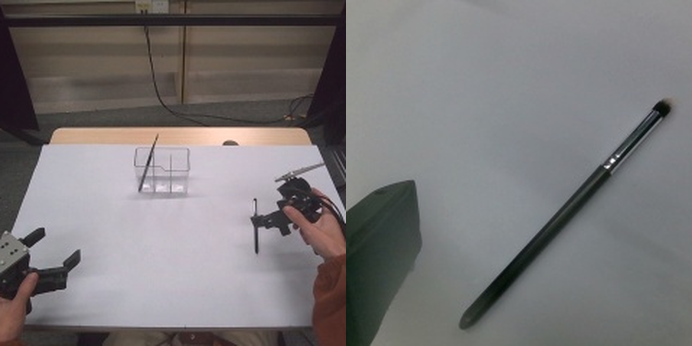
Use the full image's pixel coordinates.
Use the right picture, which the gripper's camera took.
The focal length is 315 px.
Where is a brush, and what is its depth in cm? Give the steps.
Pixel: (565, 215)
Edges: (460, 328), (667, 103)
Size in pixels = sqrt((667 - 460)^2 + (328 - 103)^2) = 306 px
Physical size: about 15.3 cm
Distance = focal length * physical size / size in pixels = 315 * 15.3 / 306 = 15.8 cm
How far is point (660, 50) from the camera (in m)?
0.17
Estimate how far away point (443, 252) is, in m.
0.16
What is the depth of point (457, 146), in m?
0.18
